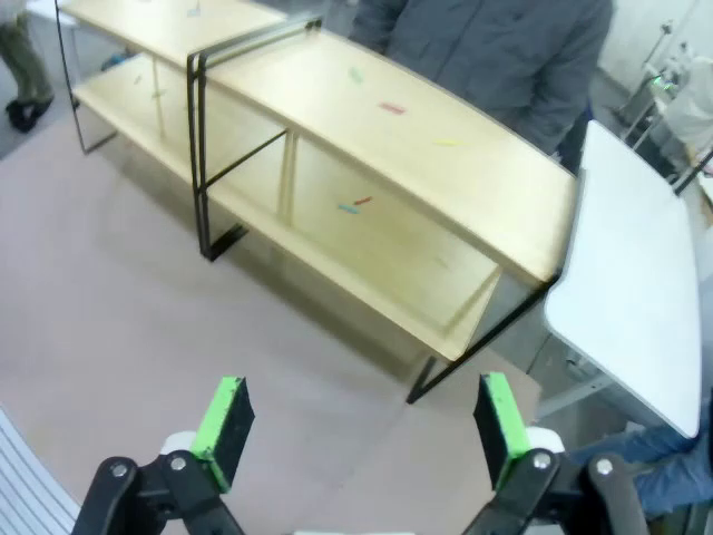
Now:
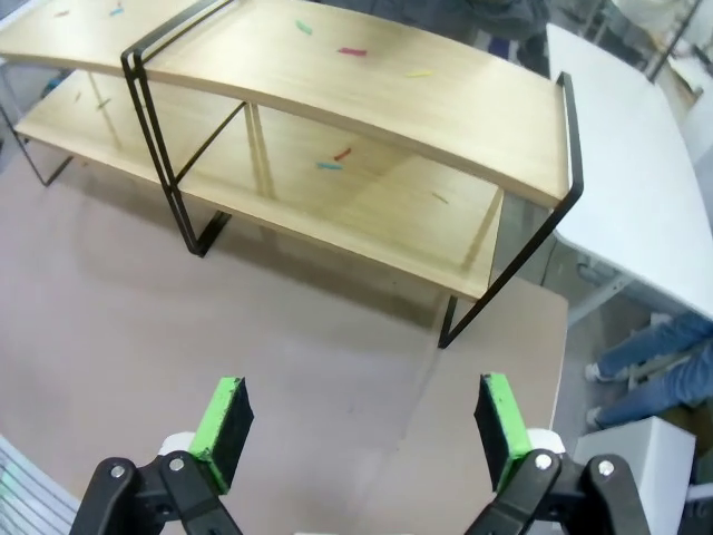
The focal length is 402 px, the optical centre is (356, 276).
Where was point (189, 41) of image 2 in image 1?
[252, 62]
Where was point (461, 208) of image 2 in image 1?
[459, 276]
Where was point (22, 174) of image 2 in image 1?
[64, 134]
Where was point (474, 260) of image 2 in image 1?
[456, 325]
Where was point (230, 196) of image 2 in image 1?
[251, 212]
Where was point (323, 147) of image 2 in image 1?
[346, 190]
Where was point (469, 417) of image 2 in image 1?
[421, 473]
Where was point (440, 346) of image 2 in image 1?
[408, 400]
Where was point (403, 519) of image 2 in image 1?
out of view
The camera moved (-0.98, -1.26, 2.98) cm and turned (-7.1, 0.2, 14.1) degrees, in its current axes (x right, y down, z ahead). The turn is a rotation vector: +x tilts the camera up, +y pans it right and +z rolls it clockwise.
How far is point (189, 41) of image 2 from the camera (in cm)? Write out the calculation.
In image 1: (252, 62)
Lens distortion: too large to triangulate
Estimated depth ~ 33.0 cm
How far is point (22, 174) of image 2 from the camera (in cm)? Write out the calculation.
In image 1: (64, 134)
Lens distortion: too large to triangulate
Estimated depth ~ 64.2 cm
